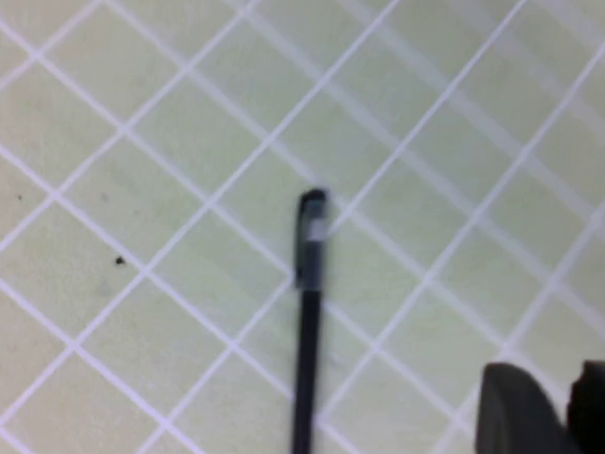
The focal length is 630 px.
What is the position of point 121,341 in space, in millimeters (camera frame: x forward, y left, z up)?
(247, 71, -45)

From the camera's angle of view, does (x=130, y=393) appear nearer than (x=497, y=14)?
Yes

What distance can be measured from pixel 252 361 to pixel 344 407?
43 mm

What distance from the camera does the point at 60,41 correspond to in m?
0.264

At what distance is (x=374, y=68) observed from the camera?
11.66 inches

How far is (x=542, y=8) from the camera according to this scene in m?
0.325

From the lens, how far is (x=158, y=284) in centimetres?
25.4

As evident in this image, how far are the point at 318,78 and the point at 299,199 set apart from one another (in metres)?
0.058

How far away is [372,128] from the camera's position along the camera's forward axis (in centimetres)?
29.0

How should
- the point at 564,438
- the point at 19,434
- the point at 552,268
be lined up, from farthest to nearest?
the point at 552,268
the point at 19,434
the point at 564,438

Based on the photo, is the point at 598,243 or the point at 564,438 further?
the point at 598,243

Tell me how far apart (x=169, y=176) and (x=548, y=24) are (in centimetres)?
20.6

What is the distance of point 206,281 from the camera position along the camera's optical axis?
0.259 meters

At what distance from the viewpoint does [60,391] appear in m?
0.238

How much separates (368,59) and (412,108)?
1.21 inches

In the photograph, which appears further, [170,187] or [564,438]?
[170,187]

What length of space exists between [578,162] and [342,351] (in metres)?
0.152

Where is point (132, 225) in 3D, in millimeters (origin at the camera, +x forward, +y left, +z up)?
(257, 69, 1)

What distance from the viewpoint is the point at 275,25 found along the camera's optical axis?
11.36 inches

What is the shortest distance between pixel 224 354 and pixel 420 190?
0.115 m

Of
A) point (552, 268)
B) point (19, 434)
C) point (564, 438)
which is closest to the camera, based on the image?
point (564, 438)

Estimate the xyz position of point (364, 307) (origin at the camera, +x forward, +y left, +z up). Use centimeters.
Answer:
(27.3, -2.7, -3.5)

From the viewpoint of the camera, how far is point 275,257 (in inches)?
10.54
